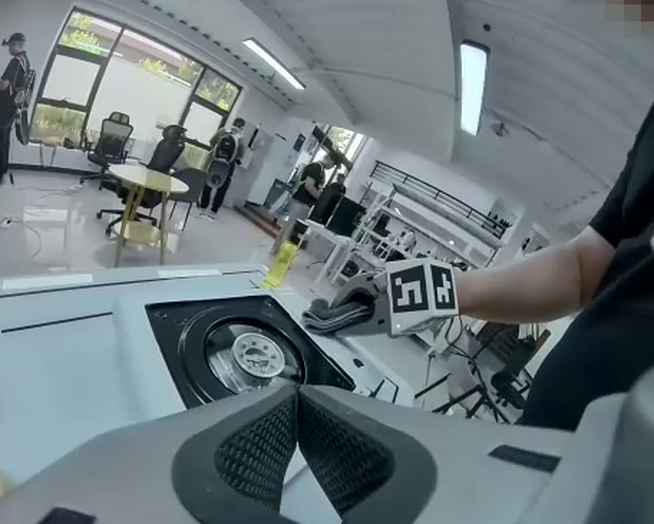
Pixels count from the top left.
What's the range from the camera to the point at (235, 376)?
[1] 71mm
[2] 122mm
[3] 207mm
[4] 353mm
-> 3
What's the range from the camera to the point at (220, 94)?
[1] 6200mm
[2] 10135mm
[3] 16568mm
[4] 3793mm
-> 4
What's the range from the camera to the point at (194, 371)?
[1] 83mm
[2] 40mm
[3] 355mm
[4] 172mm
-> 4
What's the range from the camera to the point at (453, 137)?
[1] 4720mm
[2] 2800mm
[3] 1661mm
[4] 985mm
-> 2
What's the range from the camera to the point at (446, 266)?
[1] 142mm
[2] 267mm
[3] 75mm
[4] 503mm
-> 2
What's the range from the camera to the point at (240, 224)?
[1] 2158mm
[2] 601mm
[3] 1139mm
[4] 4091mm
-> 4
